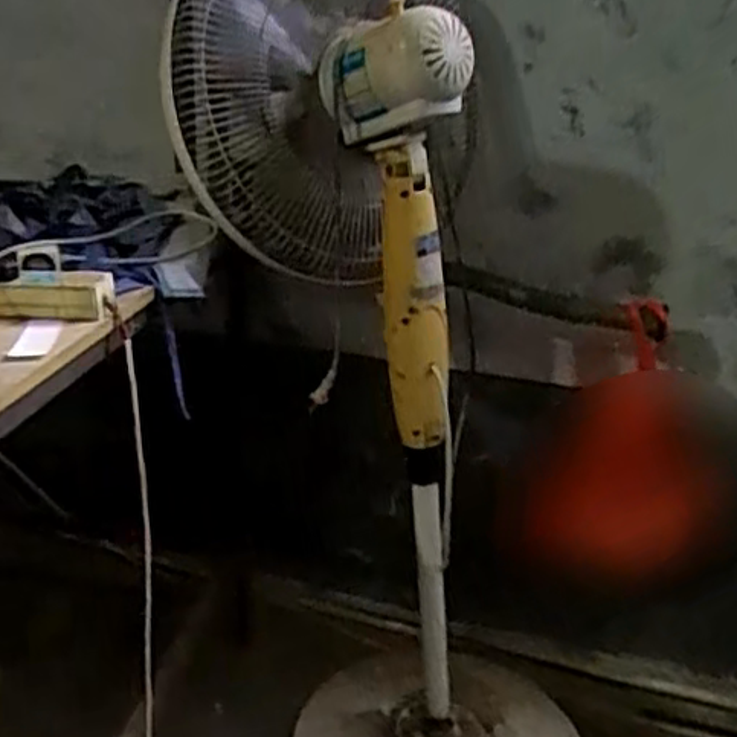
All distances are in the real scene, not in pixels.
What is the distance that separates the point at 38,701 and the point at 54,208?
2.537 feet

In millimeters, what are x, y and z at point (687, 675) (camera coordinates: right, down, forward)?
(443, 428, 1325)

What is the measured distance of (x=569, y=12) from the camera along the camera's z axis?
115.1 centimetres

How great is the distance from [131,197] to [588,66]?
0.58 metres

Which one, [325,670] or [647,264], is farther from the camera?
[325,670]

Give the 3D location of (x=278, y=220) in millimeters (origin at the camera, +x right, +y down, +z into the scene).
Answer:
(-98, -159, 996)

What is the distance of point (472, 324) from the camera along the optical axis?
4.053 feet

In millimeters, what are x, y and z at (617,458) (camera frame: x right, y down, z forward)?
(338, 123, 1297)

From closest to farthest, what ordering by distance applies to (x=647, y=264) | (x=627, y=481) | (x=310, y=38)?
(x=310, y=38) < (x=647, y=264) < (x=627, y=481)

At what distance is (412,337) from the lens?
1005 millimetres

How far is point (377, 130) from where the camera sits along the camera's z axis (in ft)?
3.12

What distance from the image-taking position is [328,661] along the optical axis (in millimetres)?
1350

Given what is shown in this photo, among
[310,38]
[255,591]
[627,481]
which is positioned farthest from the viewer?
[255,591]

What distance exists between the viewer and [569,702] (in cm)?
137.6

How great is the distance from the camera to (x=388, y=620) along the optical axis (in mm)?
1438

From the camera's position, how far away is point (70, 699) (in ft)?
4.54

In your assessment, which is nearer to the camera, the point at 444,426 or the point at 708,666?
the point at 444,426

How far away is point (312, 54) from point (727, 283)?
58.0cm

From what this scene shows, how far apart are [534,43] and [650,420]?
1.668 feet

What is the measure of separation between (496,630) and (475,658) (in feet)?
0.17

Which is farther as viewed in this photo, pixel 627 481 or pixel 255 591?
pixel 255 591

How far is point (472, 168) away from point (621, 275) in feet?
0.77

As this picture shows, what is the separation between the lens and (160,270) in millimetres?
936
